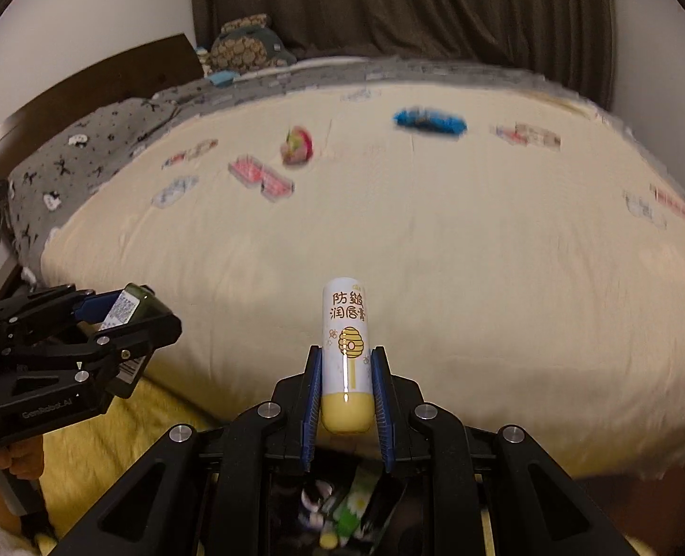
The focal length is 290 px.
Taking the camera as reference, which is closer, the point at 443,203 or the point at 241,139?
the point at 443,203

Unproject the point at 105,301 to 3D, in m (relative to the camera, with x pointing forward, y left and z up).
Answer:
(0.138, 0.150, -0.014)

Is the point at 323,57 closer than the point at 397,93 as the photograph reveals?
No

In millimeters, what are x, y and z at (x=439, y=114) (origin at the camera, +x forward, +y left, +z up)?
(327, -128, 218)

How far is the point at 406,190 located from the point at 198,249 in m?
0.190

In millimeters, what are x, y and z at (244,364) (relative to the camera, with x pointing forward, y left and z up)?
(190, 68, -60)

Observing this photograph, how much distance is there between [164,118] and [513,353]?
3.950 ft

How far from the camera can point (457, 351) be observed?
149mm

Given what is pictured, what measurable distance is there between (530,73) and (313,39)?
119.3 centimetres

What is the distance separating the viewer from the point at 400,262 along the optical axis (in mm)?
187

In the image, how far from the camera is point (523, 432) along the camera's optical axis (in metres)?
0.060

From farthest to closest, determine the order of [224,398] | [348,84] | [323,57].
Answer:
1. [323,57]
2. [348,84]
3. [224,398]

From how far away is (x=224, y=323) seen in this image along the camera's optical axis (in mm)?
195

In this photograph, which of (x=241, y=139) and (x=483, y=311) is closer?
(x=483, y=311)

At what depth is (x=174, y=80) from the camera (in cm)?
114.5

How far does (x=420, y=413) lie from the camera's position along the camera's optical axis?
73 millimetres

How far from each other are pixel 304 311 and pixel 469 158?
242 mm

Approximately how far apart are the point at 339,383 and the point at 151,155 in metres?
0.723

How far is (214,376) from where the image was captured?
0.677 feet

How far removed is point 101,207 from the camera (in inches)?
15.69

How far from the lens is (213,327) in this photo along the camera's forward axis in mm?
198

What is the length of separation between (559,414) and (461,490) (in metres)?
0.137

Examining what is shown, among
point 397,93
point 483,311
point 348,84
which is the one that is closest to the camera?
point 483,311
